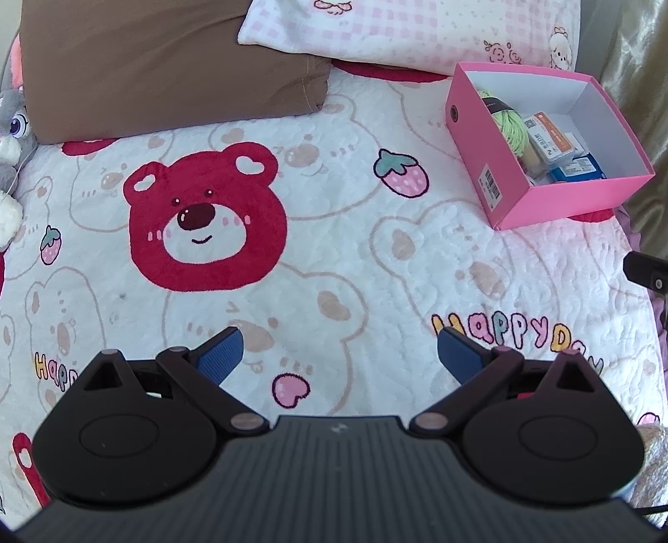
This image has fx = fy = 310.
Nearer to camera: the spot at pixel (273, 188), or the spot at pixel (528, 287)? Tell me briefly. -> Pretty sure it's the spot at pixel (528, 287).
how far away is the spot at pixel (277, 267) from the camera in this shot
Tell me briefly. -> About 13.9 inches.
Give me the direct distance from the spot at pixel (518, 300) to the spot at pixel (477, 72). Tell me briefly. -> Around 12.0 inches, point to point.
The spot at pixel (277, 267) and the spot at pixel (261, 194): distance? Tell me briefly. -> 4.0 inches
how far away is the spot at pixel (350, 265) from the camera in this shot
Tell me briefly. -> 13.8 inches or so.
